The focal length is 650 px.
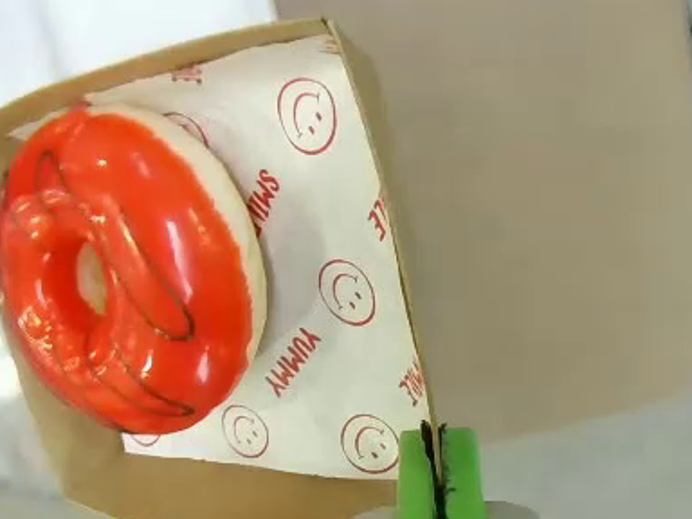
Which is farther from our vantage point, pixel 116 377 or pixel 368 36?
pixel 368 36

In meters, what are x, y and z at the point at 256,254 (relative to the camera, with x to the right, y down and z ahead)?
(-0.021, -0.001, 0.150)

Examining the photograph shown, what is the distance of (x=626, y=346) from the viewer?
46.5 centimetres

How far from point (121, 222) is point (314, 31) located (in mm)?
58

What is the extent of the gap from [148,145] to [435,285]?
0.330 m

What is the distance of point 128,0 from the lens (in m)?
0.368

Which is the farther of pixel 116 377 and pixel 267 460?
pixel 267 460

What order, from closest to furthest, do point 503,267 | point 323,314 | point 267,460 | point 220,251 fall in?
1. point 220,251
2. point 323,314
3. point 267,460
4. point 503,267

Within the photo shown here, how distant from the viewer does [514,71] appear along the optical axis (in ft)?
1.280

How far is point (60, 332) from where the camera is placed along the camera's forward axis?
0.160m

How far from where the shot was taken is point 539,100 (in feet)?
1.301

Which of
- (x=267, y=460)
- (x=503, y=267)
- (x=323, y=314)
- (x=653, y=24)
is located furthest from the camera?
(x=503, y=267)

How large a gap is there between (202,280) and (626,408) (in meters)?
0.451

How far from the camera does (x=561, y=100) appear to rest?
0.396 m

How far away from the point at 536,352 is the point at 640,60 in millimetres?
223

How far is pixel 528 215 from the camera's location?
1.398 ft

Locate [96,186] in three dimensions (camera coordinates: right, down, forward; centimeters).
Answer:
(-5.5, -1.6, 13.5)

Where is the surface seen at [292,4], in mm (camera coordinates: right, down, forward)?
(-33, -155, 376)

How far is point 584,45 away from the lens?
0.382 metres

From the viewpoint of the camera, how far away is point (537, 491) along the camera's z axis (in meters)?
1.164

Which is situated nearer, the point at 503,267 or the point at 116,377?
the point at 116,377

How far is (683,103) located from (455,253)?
0.625 ft

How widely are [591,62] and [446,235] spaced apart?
0.151 m
